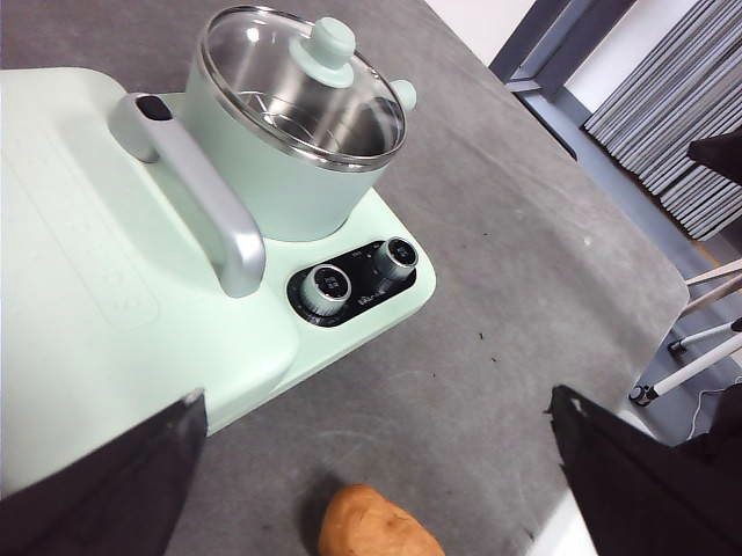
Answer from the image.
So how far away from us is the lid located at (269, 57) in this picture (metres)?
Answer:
Roughly 0.428 m
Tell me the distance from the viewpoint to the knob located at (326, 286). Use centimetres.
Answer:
Roughly 37.1 cm
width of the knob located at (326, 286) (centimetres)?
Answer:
Roughly 3.2 cm
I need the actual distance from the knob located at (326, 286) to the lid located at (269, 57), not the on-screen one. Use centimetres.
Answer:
Roughly 20.0 cm
